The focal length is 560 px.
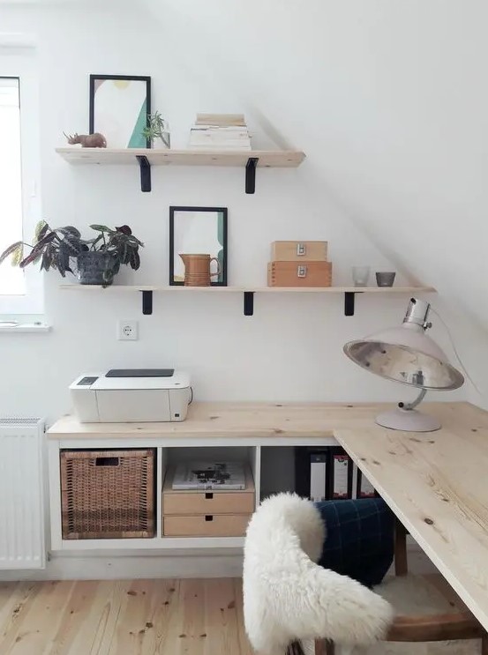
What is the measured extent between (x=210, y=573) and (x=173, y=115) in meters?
2.03

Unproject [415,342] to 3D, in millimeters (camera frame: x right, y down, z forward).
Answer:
(577, 51, 1894)

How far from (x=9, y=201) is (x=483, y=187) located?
2.08 m

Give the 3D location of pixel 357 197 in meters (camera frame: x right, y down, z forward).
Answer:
(0.44, -0.51, 2.18)

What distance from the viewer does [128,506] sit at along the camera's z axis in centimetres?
215

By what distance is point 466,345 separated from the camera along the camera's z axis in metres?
2.58

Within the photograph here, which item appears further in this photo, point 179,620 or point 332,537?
point 179,620

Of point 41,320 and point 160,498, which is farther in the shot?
point 41,320

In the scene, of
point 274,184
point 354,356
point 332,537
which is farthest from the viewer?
point 274,184

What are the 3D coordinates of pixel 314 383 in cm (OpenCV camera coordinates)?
(32, 26, 258)

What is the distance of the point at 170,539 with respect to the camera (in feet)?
7.06

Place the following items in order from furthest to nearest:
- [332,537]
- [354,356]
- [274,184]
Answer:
[274,184], [354,356], [332,537]

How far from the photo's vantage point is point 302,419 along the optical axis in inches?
90.2

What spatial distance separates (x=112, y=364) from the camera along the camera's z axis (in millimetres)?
2531

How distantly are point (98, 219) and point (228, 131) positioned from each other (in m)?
0.69

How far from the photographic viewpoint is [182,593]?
2.36 meters

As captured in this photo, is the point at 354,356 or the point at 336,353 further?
the point at 336,353

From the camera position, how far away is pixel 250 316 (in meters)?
2.54

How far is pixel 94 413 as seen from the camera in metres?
2.16

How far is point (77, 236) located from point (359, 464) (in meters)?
1.45

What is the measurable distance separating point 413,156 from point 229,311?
1.26 meters

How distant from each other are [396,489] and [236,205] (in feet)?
4.76

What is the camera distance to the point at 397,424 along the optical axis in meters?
2.11
